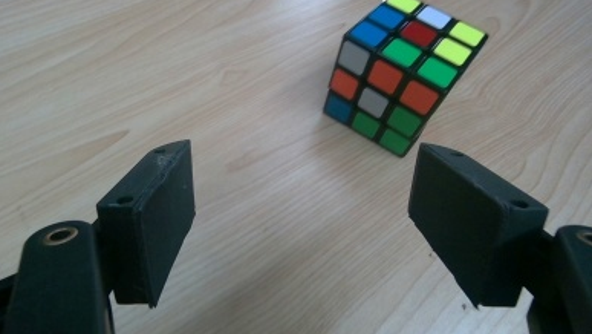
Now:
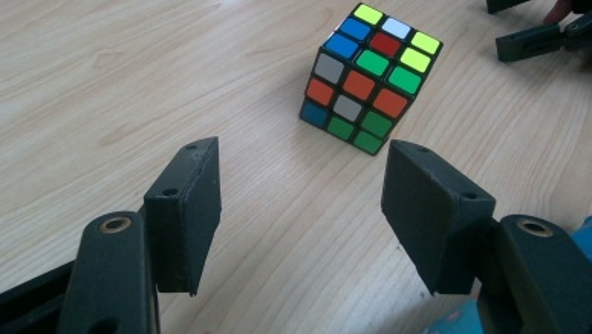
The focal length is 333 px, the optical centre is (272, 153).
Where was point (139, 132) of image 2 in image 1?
[267, 160]
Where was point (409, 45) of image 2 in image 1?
moved
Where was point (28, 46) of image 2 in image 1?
[159, 59]
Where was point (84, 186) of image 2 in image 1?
[213, 213]
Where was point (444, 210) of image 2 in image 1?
on the gripper
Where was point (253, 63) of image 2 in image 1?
hidden
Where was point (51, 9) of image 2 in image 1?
[180, 22]
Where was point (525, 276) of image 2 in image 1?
on the gripper
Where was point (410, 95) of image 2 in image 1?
moved
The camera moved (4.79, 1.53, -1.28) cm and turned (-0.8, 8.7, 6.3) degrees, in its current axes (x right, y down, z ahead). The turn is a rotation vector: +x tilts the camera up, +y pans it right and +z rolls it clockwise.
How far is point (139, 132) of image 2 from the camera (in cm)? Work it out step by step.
In image 1: (267, 160)
Lens distortion: small
With the camera's turn undone = (267, 160) rotated by (0.8, -8.7, -6.3) degrees = (217, 159)
Shift in x = 217 - 139 = 78 px
Pixels from centre = 217 - 272 = -55 px
Depth = (focal length * move right - pixels from centre * move ahead) / shift = (333 * 4.79 - (-55) * (-1.28)) / 78 = (1595.07 - 70.4) / 78 = 1524.67 / 78 = 19.5 cm
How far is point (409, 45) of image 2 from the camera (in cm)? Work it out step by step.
In image 1: it moved, so can't triangulate
Estimated depth ≈ 18.5 cm
